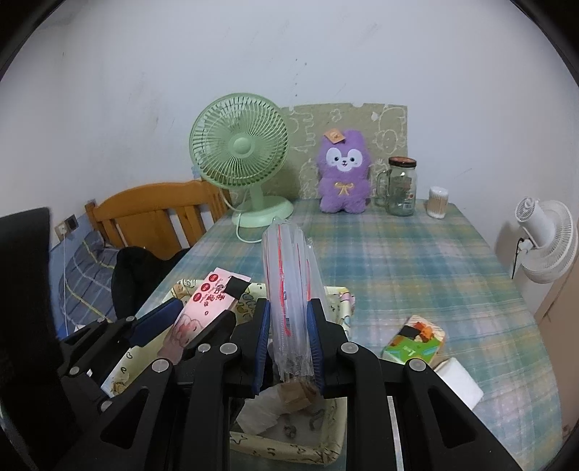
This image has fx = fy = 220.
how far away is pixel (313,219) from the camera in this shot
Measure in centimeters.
That's 53.9 centimeters.

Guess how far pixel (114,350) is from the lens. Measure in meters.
The depth is 0.098 meters.

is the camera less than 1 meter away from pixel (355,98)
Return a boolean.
true

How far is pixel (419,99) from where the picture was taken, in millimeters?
It's roughly 417 millimeters from the lens.

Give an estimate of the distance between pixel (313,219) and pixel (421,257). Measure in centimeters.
Looks like 27.1 centimeters.

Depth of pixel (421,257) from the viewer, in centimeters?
Estimated at 36.3 centimeters.

